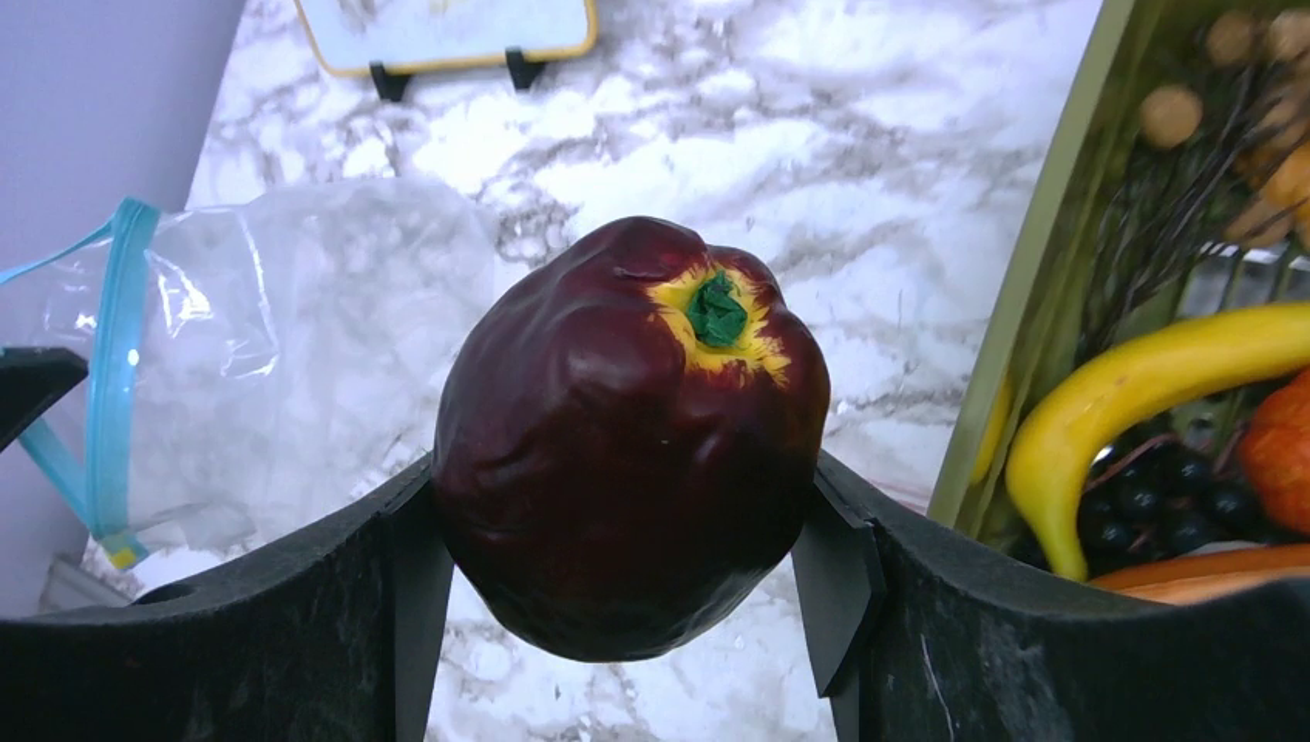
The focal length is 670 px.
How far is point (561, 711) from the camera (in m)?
0.428
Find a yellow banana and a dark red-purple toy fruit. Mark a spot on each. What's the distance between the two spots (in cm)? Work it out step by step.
Yellow banana: pixel (1143, 394), depth ≈ 27.8 cm
Dark red-purple toy fruit: pixel (626, 449), depth ≈ 9.3 cm
Difference in the image plane ≈ 20.8 cm
Depth difference = 27.8 − 9.3 = 18.5 cm
Total distance = √(difference in the image plane² + depth difference²) = √(20.8² + 18.5²) = 27.8 cm
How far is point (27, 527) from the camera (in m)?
0.678
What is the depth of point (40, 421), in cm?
30.5
